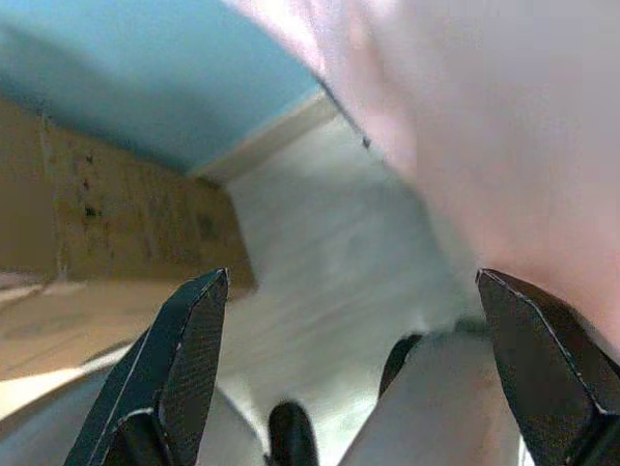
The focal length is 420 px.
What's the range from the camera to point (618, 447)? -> The camera is 6.4 cm from point (618, 447).
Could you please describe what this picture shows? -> A wrist or hand-held gripper camera looks down at a pale floor, with a cardboard box on the left, a blue surface at the upper left, a blurry pale pink surface on the right and dark gripper fingers at the bottom.
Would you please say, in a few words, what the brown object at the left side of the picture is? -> A cardboard box
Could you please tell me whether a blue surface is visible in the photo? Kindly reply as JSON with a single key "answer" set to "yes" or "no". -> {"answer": "yes"}
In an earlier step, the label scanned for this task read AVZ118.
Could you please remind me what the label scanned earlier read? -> The label scanned earlier read AVZ118.
